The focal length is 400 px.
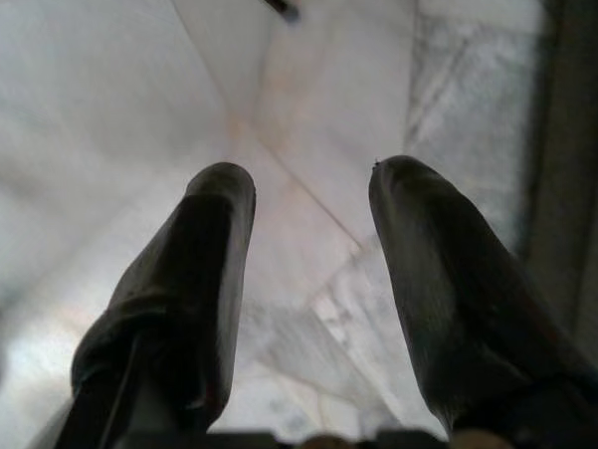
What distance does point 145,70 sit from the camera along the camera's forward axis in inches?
24.15

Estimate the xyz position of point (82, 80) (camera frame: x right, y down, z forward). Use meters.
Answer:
(-0.328, -0.219, 0.599)

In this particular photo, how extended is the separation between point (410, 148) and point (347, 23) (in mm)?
237

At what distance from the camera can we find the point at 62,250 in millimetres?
612

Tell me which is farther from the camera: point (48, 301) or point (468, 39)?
point (468, 39)

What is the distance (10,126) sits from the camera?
0.586 meters

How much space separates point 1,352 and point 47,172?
0.282 m

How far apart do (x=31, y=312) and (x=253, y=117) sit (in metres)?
0.454

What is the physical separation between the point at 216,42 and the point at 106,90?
18.5cm

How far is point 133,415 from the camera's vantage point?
65 mm

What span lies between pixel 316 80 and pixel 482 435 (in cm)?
65.6

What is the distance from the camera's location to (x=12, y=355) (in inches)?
24.19

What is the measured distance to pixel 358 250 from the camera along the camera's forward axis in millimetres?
691

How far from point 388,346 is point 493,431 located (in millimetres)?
693

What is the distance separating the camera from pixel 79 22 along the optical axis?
0.593 meters

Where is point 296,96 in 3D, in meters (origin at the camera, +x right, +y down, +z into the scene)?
(-0.005, -0.213, 0.655)

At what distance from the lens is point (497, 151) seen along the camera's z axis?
0.719 m

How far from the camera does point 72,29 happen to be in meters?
0.592

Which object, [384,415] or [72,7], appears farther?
[384,415]

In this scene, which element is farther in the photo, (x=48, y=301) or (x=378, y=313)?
(x=378, y=313)

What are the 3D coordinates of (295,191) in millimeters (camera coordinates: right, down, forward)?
(-6, -55, 662)
